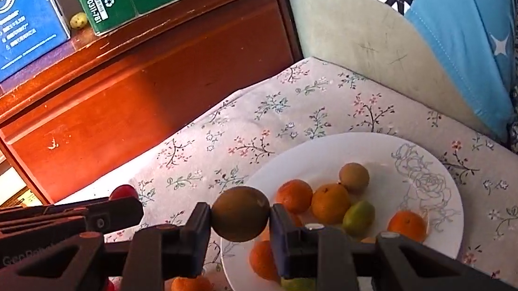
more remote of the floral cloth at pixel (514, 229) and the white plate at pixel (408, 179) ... the white plate
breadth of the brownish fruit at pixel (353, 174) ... 3 cm
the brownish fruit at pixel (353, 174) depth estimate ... 28 cm
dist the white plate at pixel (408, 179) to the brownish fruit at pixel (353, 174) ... 5 cm
